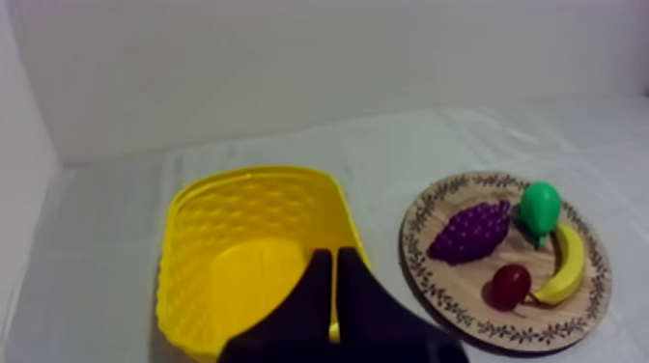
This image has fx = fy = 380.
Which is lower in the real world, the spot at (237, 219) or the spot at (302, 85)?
The one that's lower is the spot at (237, 219).
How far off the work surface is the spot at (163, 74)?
Measured up from the work surface, the spot at (163, 74) is at 14.5 centimeters.
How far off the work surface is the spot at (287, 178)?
The spot at (287, 178) is 9.5 centimeters above the work surface.
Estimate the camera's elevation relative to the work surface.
The lens's height over the work surface is 37.9 centimeters.
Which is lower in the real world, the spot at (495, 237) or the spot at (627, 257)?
Of the spot at (495, 237) and the spot at (627, 257), the spot at (627, 257) is lower.
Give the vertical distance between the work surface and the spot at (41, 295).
The spot at (41, 295) is 0.0 centimeters above the work surface.
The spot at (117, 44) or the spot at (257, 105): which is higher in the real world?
The one that's higher is the spot at (117, 44).
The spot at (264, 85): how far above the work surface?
The spot at (264, 85) is 9.5 centimeters above the work surface.
